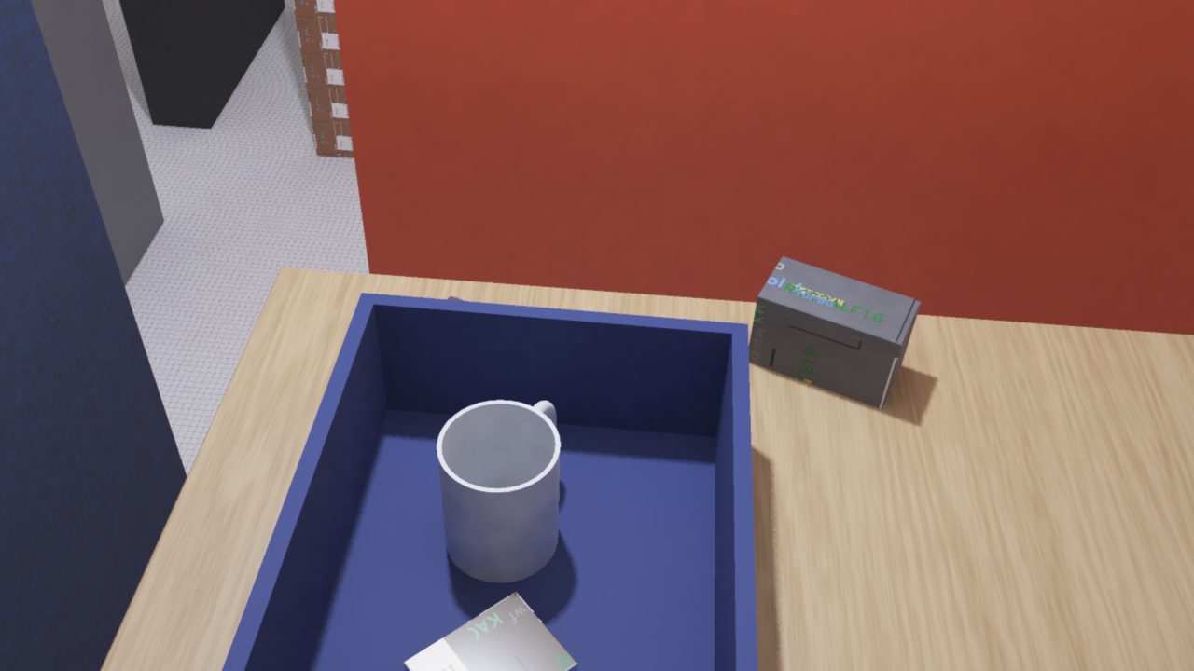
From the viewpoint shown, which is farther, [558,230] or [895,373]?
[558,230]

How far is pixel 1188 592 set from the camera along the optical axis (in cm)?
82.8

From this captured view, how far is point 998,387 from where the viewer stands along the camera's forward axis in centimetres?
98.2

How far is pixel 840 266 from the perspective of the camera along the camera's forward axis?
141.0 cm

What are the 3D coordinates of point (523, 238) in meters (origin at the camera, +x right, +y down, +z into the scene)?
(-0.093, -0.124, 1.416)

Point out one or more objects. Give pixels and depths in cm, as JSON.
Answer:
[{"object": "box", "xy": [831, 331], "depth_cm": 92.9}]

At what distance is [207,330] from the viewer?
1.944 m

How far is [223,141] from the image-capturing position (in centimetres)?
238.1

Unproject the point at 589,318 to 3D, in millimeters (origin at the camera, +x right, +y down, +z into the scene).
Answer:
(-6, -13, 850)

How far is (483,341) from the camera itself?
34.24 inches

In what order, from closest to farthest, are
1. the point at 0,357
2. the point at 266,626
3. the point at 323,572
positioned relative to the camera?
the point at 266,626 < the point at 323,572 < the point at 0,357

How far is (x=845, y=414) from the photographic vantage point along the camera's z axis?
37.45 inches

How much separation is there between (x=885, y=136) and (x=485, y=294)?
1.736 feet

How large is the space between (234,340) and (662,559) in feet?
4.266

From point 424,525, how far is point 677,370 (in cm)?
22.9

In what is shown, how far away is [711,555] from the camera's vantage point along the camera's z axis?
2.734 feet

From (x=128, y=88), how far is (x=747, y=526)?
2.263m
